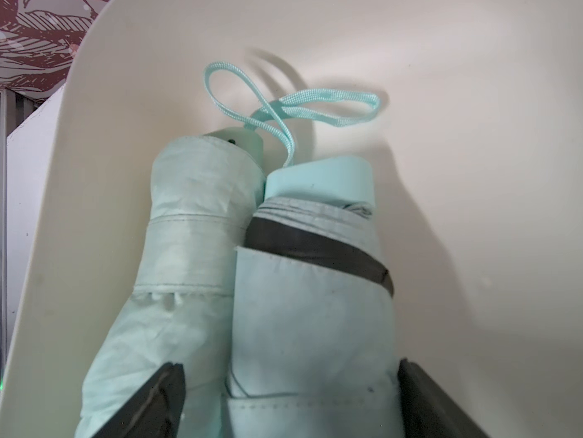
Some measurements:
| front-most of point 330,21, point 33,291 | point 33,291 |
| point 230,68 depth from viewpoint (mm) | 157 |
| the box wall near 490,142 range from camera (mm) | 126 |
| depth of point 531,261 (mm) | 115 |
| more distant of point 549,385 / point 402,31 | point 402,31 |
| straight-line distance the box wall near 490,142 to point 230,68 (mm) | 136 |
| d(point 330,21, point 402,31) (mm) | 38 |
